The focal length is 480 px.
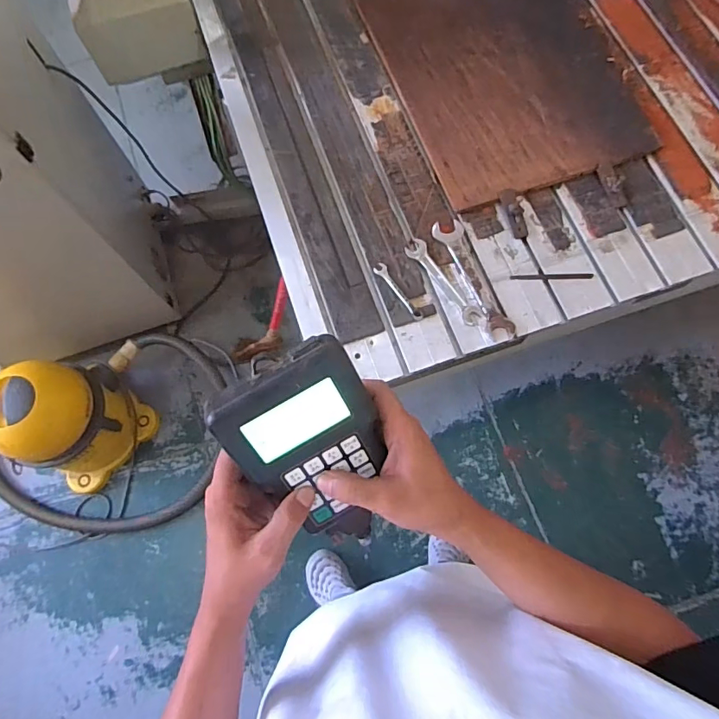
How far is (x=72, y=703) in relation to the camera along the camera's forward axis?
4.412ft

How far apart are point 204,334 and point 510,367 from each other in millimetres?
1030

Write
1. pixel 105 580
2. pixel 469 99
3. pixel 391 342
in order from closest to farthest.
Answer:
pixel 391 342 → pixel 469 99 → pixel 105 580

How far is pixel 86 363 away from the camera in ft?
5.097

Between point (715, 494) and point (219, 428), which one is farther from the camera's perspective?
point (715, 494)

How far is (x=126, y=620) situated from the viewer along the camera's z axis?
1.414 metres

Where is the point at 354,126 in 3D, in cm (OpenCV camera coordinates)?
(-1.0, -48.4, 100.2)

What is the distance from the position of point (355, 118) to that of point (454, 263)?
393 mm

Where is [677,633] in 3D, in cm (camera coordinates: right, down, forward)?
(24.6, 21.2, 37.4)

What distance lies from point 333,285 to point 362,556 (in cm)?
91.4

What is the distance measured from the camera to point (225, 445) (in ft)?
1.084

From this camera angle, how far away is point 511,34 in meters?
1.050

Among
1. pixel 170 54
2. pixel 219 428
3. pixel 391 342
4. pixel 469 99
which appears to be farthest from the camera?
pixel 170 54

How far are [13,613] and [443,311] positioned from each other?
1.549 metres

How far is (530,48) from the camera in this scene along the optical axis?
1.046 meters

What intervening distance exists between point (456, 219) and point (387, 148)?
21.7 cm

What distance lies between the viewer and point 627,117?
0.978 metres

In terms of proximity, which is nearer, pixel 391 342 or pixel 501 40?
pixel 391 342

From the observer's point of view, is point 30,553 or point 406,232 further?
point 30,553

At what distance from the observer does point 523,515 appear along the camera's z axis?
1470 millimetres

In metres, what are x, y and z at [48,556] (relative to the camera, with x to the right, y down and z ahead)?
(-0.955, 0.607, 1.482)

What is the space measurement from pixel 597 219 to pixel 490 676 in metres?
0.851

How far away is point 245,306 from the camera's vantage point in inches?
67.46
